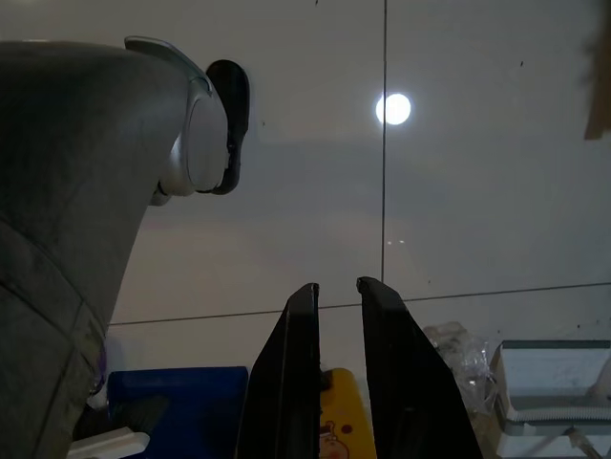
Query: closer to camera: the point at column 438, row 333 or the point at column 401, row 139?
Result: the point at column 401, row 139
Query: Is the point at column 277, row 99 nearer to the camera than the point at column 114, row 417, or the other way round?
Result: the point at column 277, row 99
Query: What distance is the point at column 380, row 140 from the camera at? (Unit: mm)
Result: 605 mm
